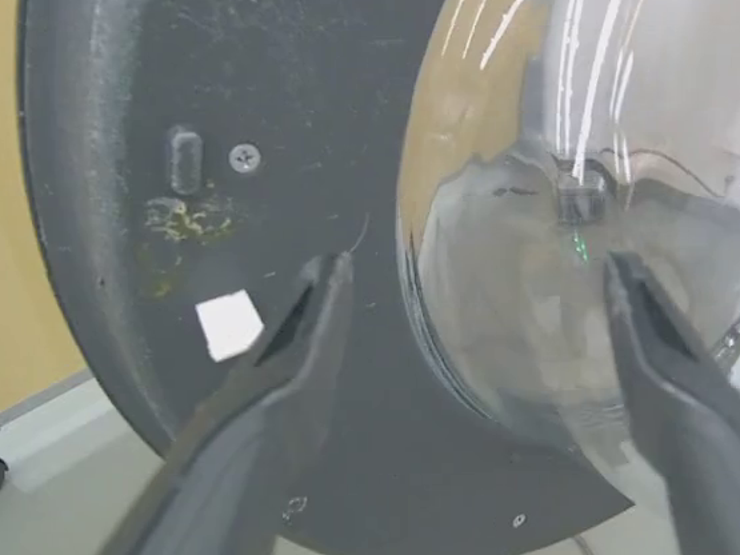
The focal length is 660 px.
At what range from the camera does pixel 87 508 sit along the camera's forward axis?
2.713 feet

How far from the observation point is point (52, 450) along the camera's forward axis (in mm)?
915

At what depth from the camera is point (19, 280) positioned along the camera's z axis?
0.84m

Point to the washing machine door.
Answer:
(203, 38)

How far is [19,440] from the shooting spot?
3.084ft
